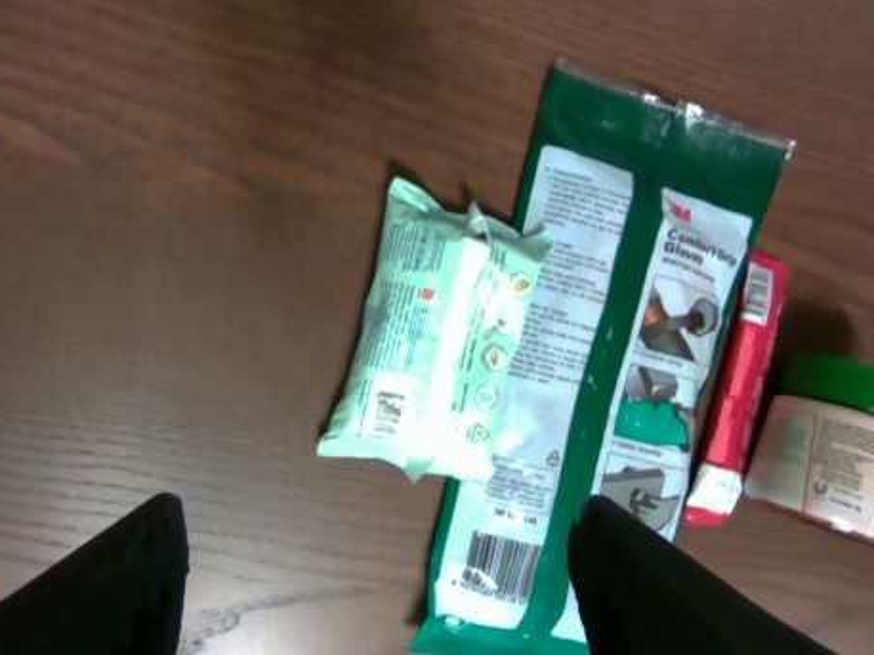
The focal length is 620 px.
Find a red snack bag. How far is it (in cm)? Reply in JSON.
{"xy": [762, 298], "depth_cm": 34.4}
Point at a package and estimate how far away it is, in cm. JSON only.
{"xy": [457, 270], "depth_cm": 27.7}
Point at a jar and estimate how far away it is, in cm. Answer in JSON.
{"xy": [852, 413], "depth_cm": 30.2}
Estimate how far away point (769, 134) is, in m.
0.354
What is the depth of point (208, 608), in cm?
28.9
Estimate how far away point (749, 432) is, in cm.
34.4
